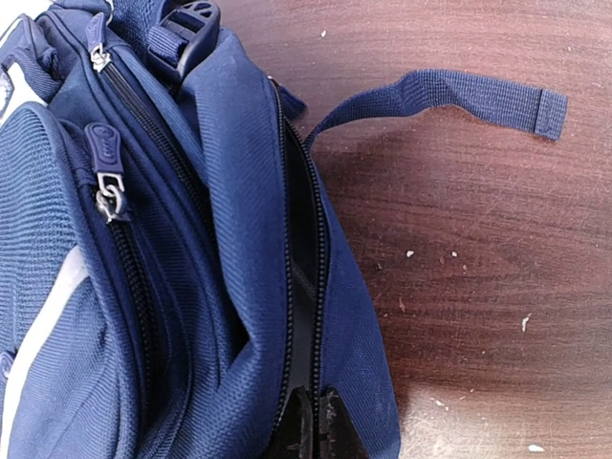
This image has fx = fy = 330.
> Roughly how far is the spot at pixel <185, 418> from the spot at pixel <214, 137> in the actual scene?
7.9 centimetres
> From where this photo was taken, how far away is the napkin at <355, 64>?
I don't see the napkin anywhere in the frame.
